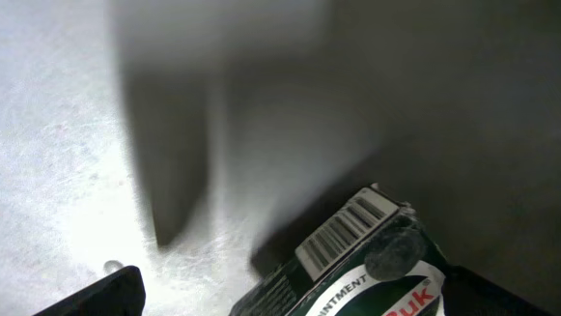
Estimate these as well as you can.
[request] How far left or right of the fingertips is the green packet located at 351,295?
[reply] right by 1.7 cm
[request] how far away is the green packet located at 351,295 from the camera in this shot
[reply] 8.4 cm
